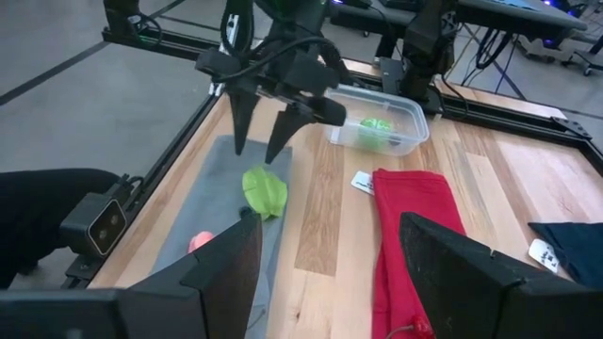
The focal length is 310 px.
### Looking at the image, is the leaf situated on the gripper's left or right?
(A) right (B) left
(B)

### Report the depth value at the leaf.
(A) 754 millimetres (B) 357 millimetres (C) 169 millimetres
(B)

